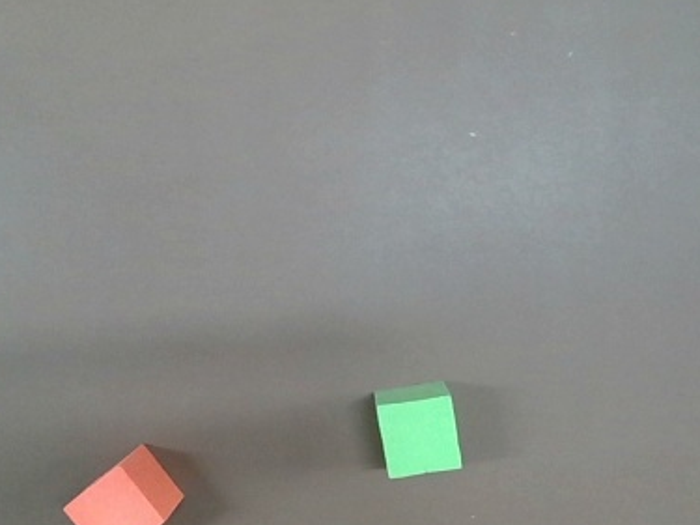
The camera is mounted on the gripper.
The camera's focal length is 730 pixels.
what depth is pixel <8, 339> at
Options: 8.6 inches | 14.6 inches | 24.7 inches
24.7 inches
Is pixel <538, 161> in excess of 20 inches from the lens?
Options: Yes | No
Yes
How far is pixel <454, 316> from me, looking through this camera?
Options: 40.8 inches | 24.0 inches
24.0 inches
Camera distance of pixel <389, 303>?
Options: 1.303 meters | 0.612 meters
0.612 meters
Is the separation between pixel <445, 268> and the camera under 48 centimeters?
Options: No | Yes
No
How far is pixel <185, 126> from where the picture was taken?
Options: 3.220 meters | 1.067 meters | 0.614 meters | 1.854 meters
0.614 meters
